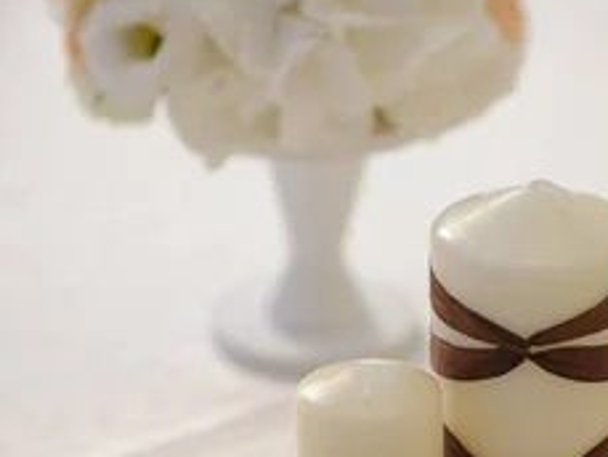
farther one between point column 550, row 142 and the flower arrangement in vase near column 290, row 11: Point column 550, row 142.
farther one between point column 59, row 184 and the small white candle near column 532, row 402: Point column 59, row 184.
farther one between point column 30, row 27 and the white pedestal vase near column 311, row 285: Point column 30, row 27.
depth of point column 179, row 352: 4 feet.
range the flower arrangement in vase near column 290, row 11 to point column 59, row 184: 1 foot.
